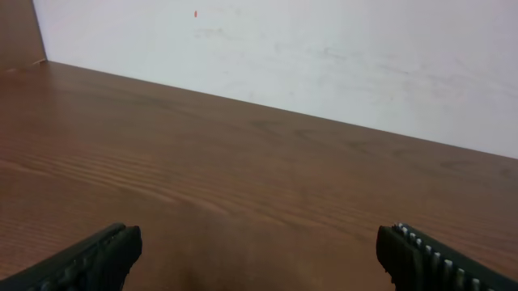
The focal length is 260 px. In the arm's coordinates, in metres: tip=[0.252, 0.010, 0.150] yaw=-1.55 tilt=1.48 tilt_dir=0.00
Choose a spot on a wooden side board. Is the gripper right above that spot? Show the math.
Wooden side board: pixel (260, 189)
Where the gripper would land: below the image
Offset right in the image: about 0.031 m
Offset up in the image: about 0.222 m
Image right, in the arm's axes = (cos(yaw), sin(yaw)) = (cos(-1.55), sin(-1.55)) = (0.021, -1.000)
Image up, in the arm's axes = (-sin(yaw), cos(yaw)) = (1.000, 0.021)
Move = offset right * image right + offset up * image up = 0.031 * (0.021, -1.000) + 0.222 * (1.000, 0.021) = (0.223, -0.026) m
Goal = tip + move = (0.252, 0.010) + (0.223, -0.026) = (0.475, -0.016) m
Length of the move = sqrt(0.223^2 + (-0.026)^2) = 0.225 m
Lined up (within 0.02 m)? 0.225 >= 0.02, so no
